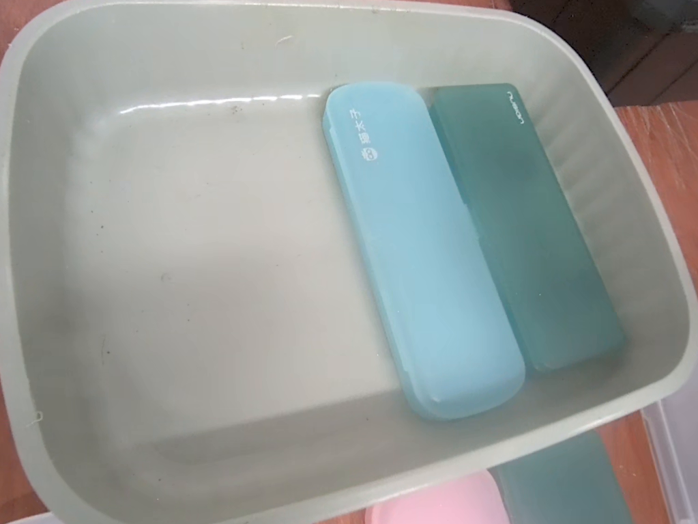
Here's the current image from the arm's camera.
- For grasp planning purposes, which is wider in reality, the storage box seen at [214, 419] or the light-blue case seen at [455, 348]?
- the storage box
- With respect to the light-blue case seen at [455, 348], is the storage box seen at [214, 419] on the right or the left as seen in the photo?
- left
